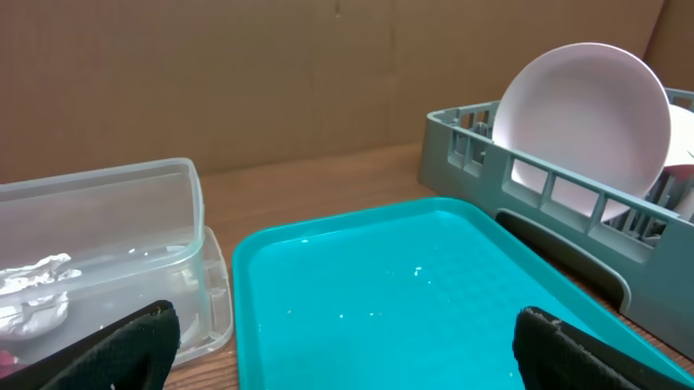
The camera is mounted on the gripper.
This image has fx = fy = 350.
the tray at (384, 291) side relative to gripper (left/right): right
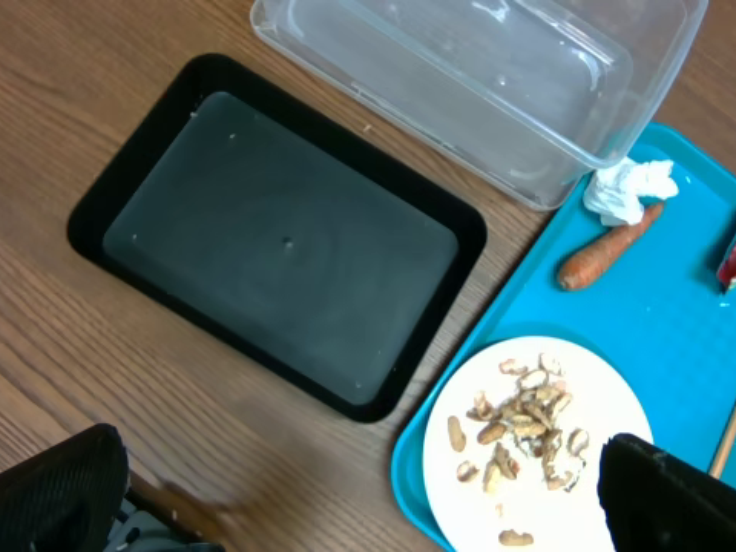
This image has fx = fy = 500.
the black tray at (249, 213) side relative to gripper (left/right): left
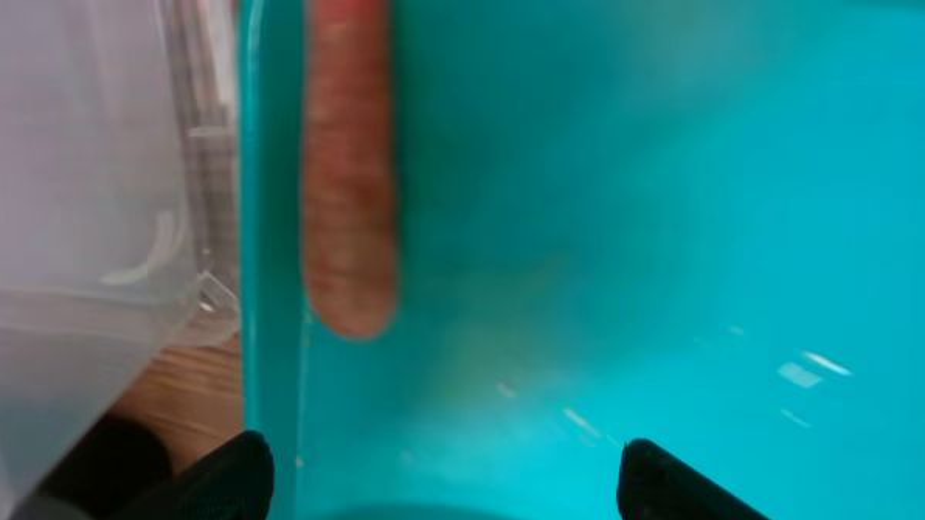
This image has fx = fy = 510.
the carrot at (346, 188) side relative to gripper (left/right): left
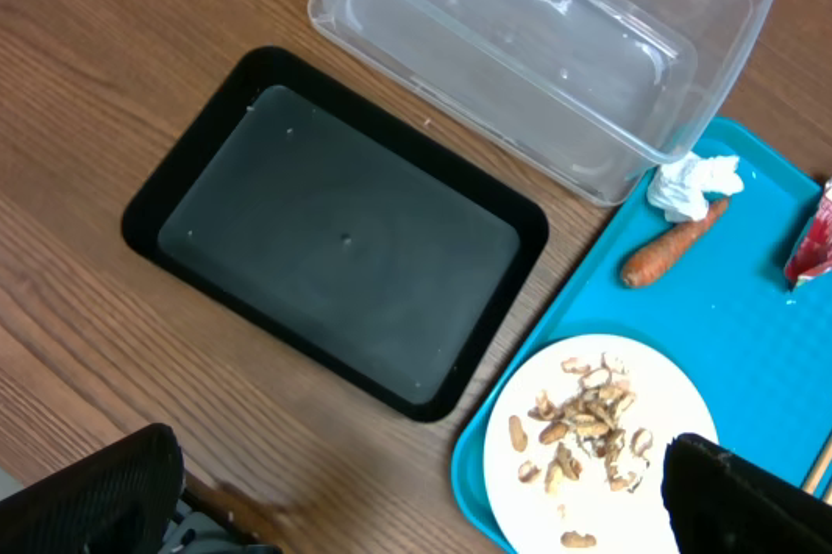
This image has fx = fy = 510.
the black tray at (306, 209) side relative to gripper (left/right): left
